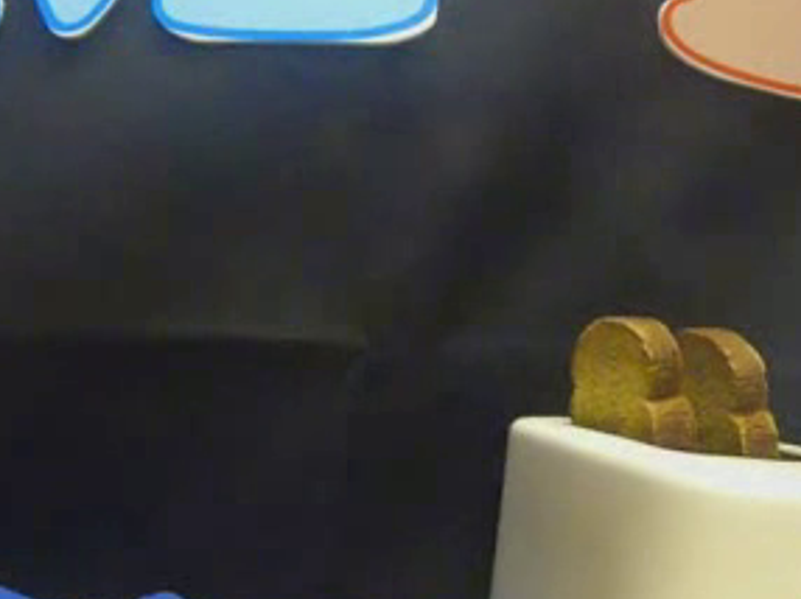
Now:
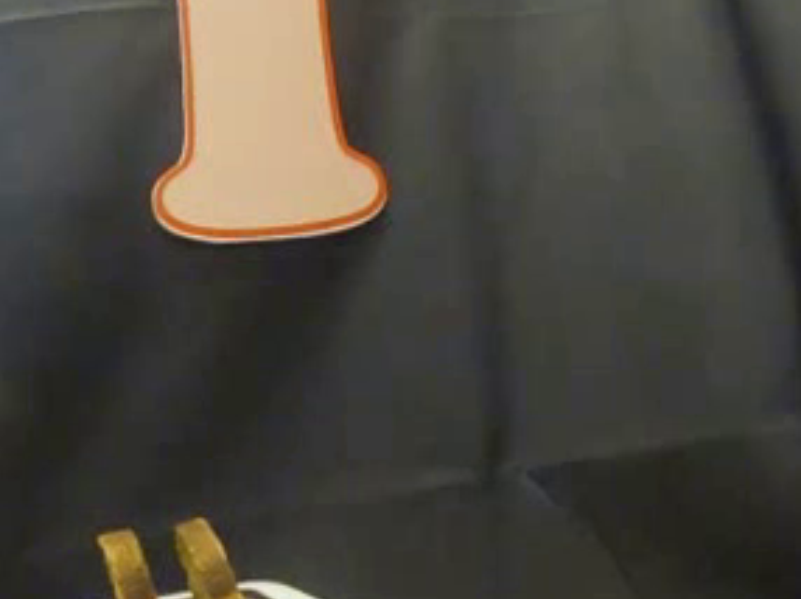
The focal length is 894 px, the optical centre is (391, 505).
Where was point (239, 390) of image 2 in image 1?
[715, 232]
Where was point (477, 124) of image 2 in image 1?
out of view
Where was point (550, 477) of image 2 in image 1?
out of view
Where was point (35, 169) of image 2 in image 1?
out of view
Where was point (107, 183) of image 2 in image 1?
out of view
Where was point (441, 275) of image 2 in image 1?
out of view
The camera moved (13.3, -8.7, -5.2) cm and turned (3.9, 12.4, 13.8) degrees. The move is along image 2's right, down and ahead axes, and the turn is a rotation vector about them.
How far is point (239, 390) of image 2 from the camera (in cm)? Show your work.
Same point in image 1: (715, 232)
Lens distortion: too large to triangulate
Depth ≈ 55.3 cm
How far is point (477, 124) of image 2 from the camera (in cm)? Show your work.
Same point in image 1: out of view, so can't triangulate
Depth ≈ 60.7 cm
